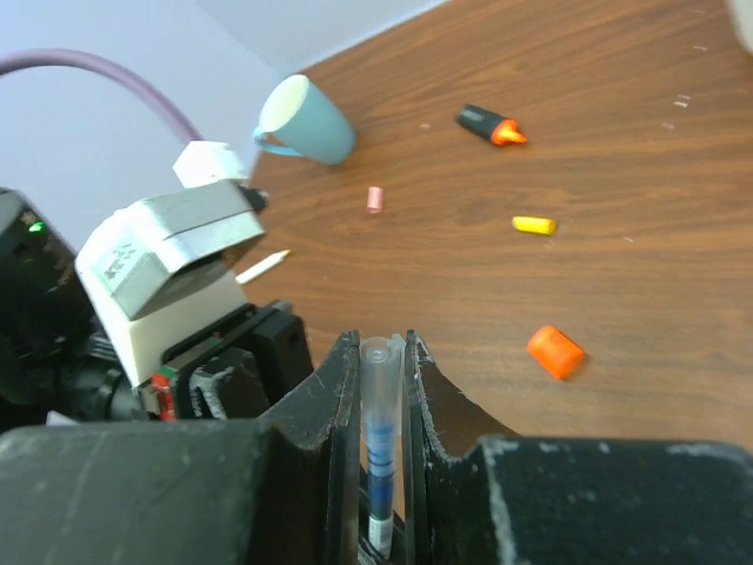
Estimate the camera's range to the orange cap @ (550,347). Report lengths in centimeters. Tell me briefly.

It's 33.4 centimeters away.

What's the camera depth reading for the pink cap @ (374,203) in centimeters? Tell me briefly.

54.3 centimeters from the camera.

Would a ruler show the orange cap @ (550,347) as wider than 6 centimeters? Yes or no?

no

